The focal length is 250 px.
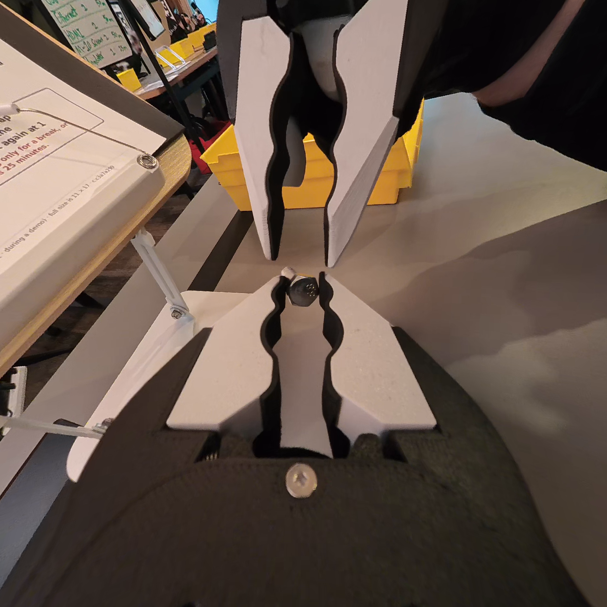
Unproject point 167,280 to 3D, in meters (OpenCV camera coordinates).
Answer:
(-0.139, -0.023, 0.260)

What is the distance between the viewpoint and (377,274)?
0.29 m

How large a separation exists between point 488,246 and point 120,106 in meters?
0.36

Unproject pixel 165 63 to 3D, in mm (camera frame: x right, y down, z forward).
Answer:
(-1048, -1823, 1934)

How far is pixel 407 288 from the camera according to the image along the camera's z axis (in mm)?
269

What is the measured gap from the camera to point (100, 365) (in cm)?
32.6

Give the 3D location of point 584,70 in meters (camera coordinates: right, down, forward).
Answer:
(0.174, -0.145, 0.158)

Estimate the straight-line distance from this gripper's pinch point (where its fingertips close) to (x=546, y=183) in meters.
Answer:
0.34

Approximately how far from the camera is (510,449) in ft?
0.56

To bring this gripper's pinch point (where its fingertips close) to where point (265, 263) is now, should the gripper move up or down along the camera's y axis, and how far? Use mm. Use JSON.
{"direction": "up", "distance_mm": 40}

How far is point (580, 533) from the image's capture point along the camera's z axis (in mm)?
143

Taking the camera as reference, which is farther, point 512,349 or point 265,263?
point 265,263

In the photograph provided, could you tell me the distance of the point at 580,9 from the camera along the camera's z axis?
14.5cm

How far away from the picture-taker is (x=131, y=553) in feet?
0.13

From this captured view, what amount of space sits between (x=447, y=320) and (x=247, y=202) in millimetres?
353

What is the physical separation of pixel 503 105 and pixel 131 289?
497mm

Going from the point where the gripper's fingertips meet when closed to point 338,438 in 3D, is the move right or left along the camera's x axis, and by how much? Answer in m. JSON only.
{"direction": "right", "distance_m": 0.028}

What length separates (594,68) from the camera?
0.513ft

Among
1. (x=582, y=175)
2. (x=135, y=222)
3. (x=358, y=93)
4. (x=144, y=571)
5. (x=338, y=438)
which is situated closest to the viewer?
(x=144, y=571)

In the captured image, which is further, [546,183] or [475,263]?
[546,183]

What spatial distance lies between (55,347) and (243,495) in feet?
6.82

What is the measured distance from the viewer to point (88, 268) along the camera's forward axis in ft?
0.51

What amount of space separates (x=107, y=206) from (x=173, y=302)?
16.1 cm

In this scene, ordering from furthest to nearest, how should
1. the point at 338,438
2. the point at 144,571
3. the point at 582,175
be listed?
the point at 582,175 > the point at 338,438 > the point at 144,571

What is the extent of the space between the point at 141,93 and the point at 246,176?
2.29m

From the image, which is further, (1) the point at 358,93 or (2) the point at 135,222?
(2) the point at 135,222

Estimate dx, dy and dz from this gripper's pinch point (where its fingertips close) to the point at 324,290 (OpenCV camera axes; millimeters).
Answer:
(11, 9, -24)
